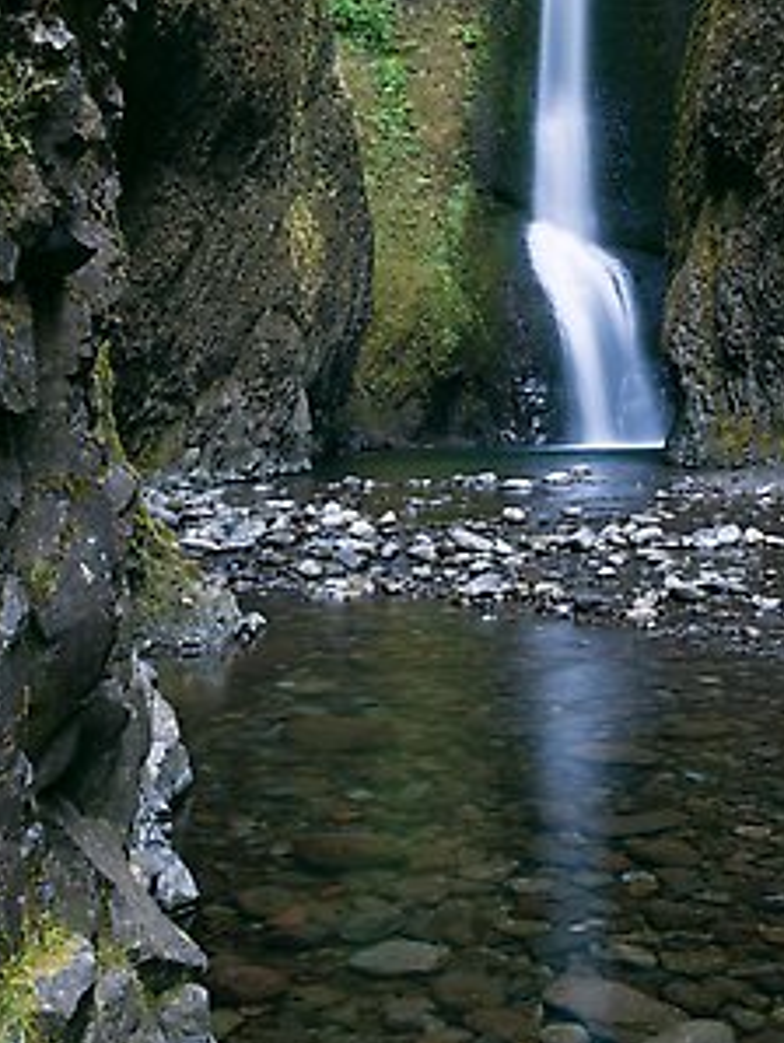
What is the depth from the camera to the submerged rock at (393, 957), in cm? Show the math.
Edge pixels: (350, 957), (447, 957)
Real span across the view: about 25.6 cm
Apparent span = 447 - 350 = 97 px
Focal length: about 1300 px
Depth = focal length * real span / apparent span = 1300 * 25.6 / 97 = 343.1 cm
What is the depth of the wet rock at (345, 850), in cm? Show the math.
Edge pixels: (291, 856), (400, 849)
Real span across the view: about 35.4 cm
Apparent span = sqrt((400 - 291)^2 + (856 - 849)^2) = 109 px
Depth = focal length * real span / apparent span = 1300 * 35.4 / 109 = 422.2 cm
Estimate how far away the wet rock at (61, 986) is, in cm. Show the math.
Edge pixels: (89, 942), (39, 1025)
Real span across the view: about 17.4 cm
Apparent span = sqrt((89 - 39)^2 + (1025 - 942)^2) = 97 px
Depth = focal length * real span / apparent span = 1300 * 17.4 / 97 = 233.2 cm
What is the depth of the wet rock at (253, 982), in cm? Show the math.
Edge pixels: (209, 971), (283, 991)
Real span across the view: about 19.7 cm
Apparent span = sqrt((283 - 209)^2 + (991 - 971)^2) = 77 px
Depth = focal length * real span / apparent span = 1300 * 19.7 / 77 = 332.6 cm
